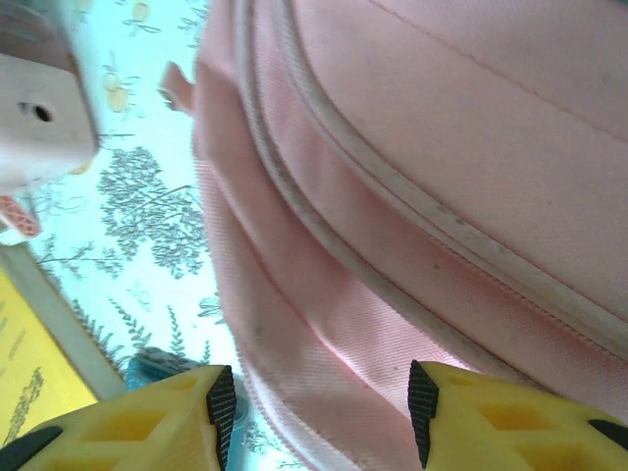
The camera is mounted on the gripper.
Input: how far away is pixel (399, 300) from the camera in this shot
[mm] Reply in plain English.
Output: From the viewpoint of this photo, pixel (399, 300) is 106 millimetres away.
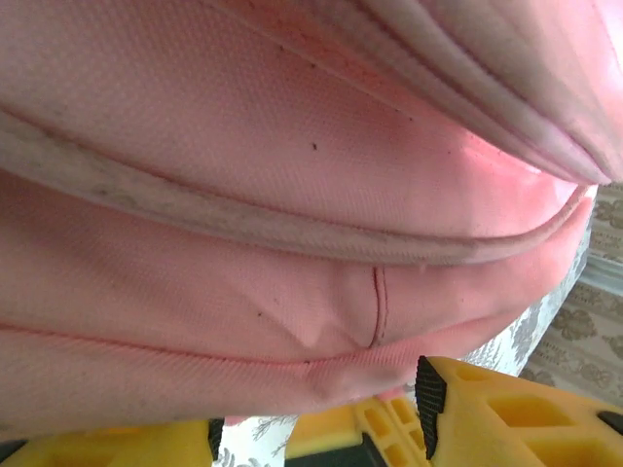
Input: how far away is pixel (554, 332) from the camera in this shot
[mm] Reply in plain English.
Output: From the viewpoint of this photo, pixel (554, 332) is 681 millimetres away.
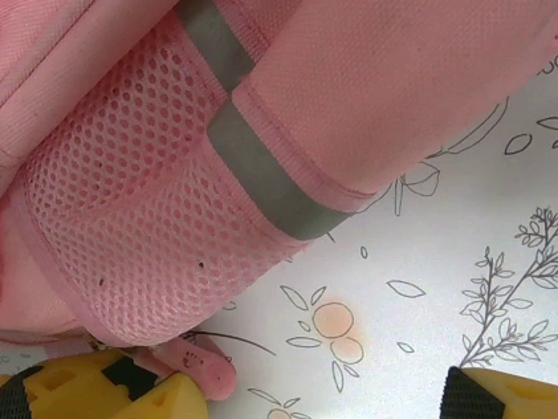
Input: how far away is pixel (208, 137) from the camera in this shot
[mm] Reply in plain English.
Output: From the viewpoint of this photo, pixel (208, 137) is 105 millimetres away.
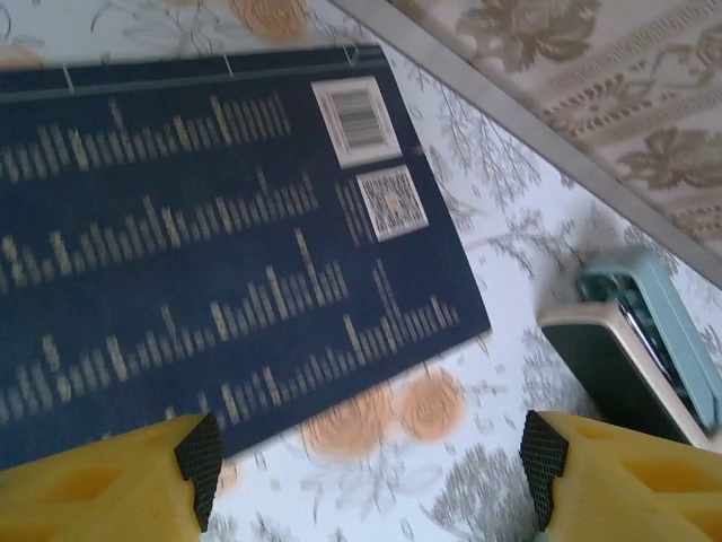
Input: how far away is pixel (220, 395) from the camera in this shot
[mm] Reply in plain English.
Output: From the viewpoint of this photo, pixel (220, 395) is 137 millimetres away.
